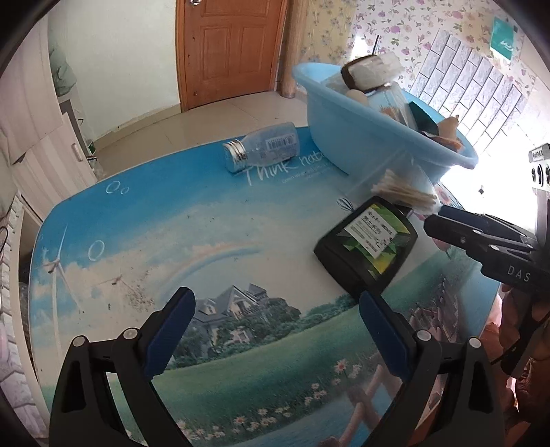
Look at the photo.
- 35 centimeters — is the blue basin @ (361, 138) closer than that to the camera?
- yes
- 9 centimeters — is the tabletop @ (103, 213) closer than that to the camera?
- no
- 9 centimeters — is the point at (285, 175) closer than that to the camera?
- no
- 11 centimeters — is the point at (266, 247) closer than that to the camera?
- no
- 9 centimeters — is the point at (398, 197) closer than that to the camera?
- no
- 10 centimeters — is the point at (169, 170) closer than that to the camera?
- no
